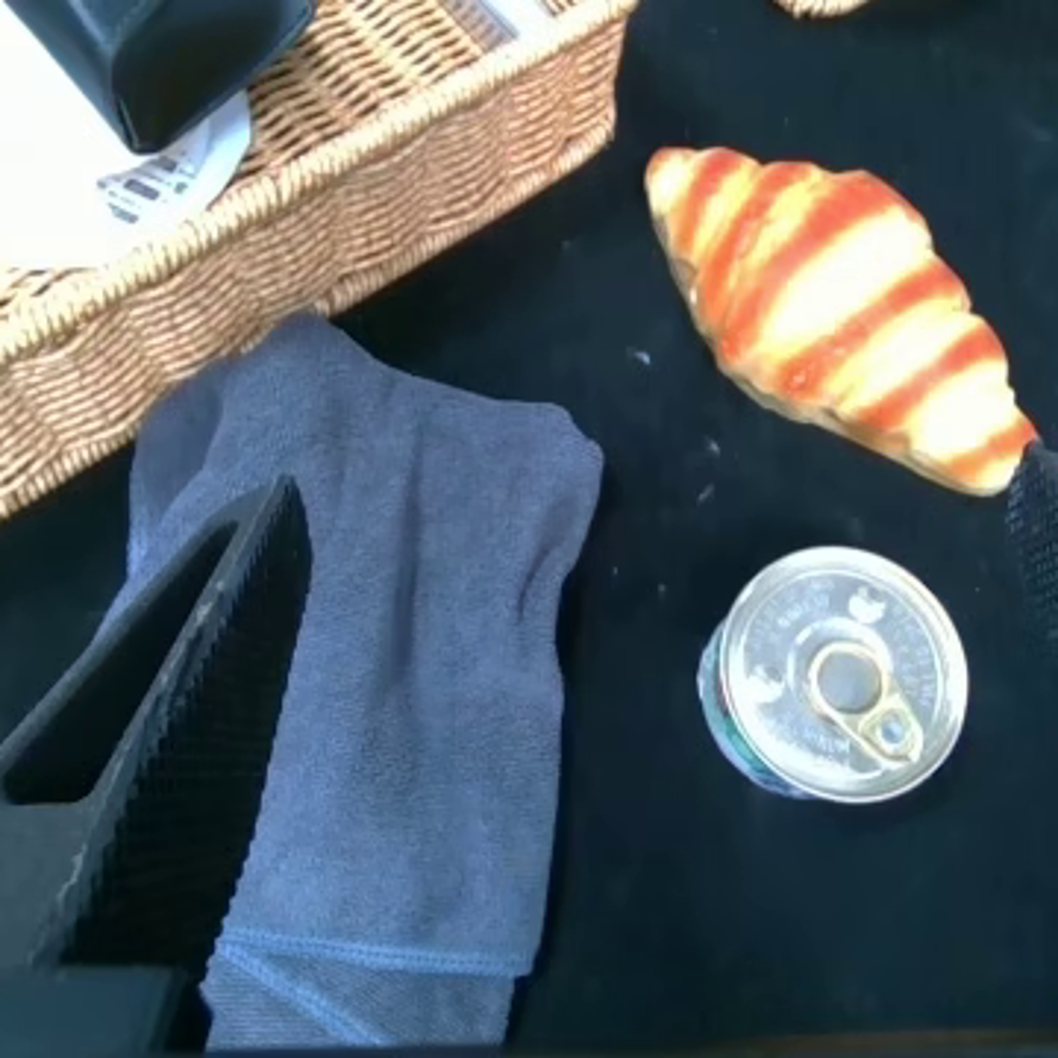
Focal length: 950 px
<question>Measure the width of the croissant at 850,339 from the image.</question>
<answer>About 2.8 inches</answer>
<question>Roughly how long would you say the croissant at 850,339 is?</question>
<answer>About 4.8 inches</answer>
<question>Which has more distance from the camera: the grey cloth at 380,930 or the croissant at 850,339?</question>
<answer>The croissant</answer>
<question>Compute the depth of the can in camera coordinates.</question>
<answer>About 9.7 inches</answer>
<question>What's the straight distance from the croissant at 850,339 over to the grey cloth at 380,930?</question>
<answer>About 8.2 inches</answer>
